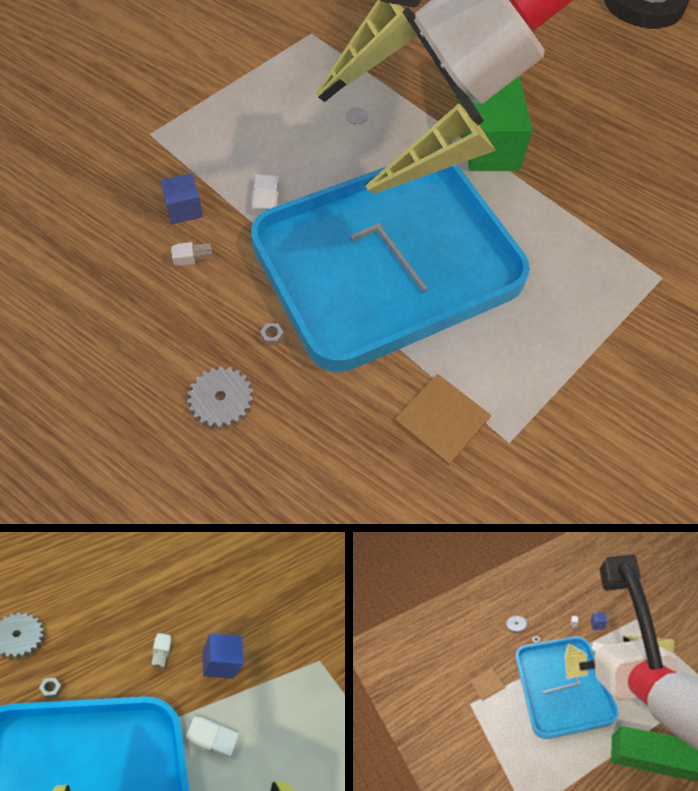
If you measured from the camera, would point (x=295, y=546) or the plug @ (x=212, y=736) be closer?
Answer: plug @ (x=212, y=736)
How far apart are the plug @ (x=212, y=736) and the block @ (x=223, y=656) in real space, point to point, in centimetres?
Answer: 6.8
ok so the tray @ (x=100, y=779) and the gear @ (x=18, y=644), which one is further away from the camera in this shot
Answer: gear
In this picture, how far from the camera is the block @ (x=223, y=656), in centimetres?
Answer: 26.8
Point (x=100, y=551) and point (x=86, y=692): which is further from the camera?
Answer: point (x=100, y=551)
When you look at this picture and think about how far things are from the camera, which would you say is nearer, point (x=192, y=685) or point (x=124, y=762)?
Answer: point (x=124, y=762)
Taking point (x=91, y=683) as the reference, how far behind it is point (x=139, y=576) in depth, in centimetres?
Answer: 6.9
